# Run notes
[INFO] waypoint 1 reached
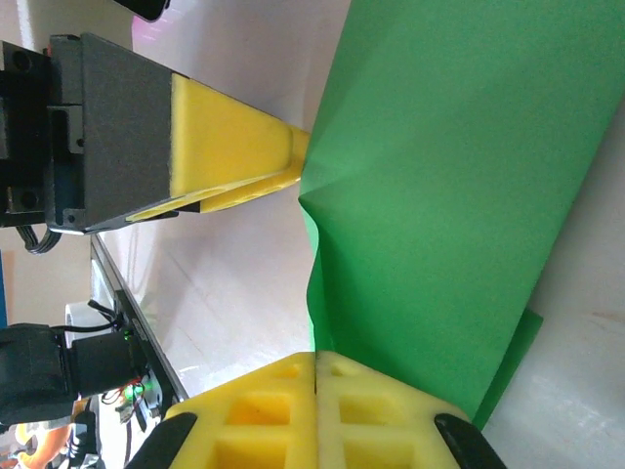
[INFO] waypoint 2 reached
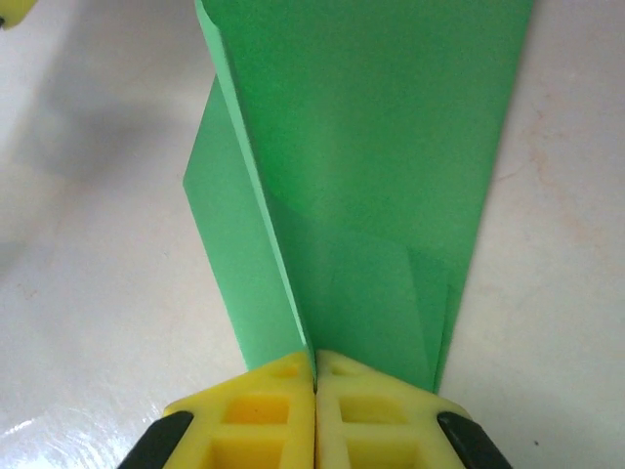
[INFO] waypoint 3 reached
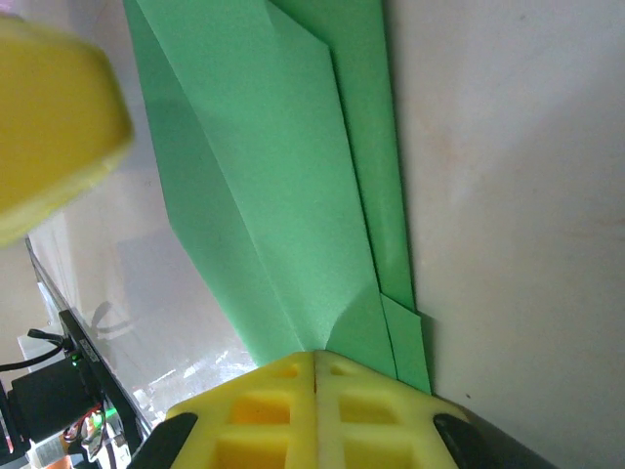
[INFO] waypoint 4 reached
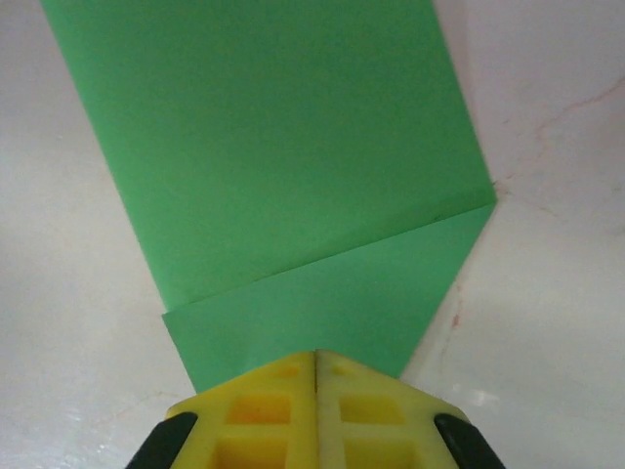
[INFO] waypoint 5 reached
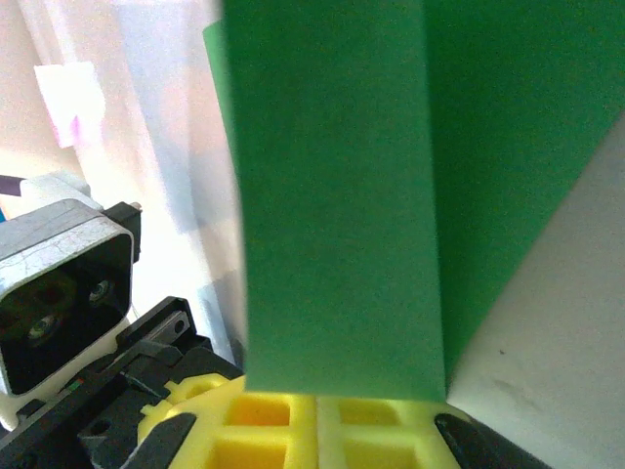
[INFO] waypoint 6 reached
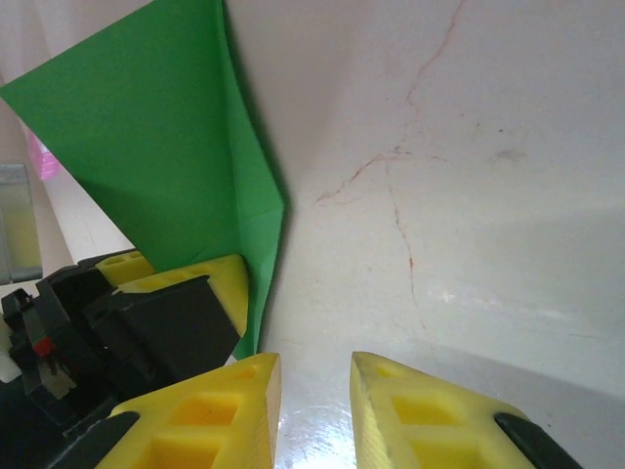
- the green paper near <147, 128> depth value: 15.8 cm
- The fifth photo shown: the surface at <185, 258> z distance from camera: 20.0 cm
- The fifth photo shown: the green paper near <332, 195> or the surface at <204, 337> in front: The green paper near <332, 195>
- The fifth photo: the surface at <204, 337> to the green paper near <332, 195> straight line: 15.6 cm
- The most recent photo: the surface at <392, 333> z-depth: 14.2 cm
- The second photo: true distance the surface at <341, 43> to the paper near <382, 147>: 3.2 cm
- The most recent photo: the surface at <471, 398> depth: 6.9 cm
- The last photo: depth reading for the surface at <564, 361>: 9.9 cm
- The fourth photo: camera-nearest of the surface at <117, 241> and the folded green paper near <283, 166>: The folded green paper near <283, 166>
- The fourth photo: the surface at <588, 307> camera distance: 9.2 cm
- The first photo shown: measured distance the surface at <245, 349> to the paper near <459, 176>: 17.9 cm
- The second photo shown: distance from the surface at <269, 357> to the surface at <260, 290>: 1.9 cm
